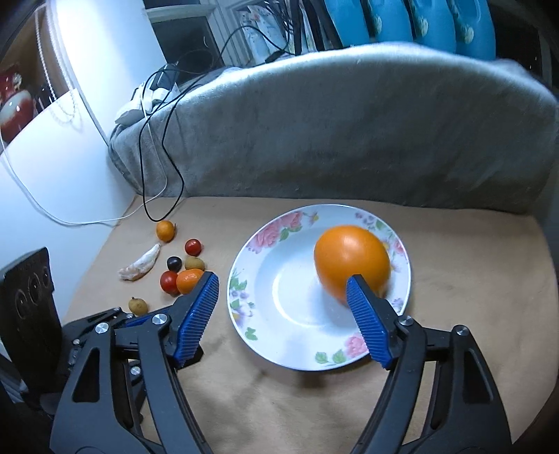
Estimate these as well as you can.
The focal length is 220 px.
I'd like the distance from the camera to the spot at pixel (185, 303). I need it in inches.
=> Approximately 3.3 in
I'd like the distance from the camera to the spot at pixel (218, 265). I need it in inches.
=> Approximately 10.8 in
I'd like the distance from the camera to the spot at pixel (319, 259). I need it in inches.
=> Approximately 7.1 in
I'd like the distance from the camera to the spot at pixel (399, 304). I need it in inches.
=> Approximately 5.7 in
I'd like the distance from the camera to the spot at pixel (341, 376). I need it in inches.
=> Approximately 5.6 in
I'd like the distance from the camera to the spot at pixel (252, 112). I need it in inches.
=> Approximately 9.0 in
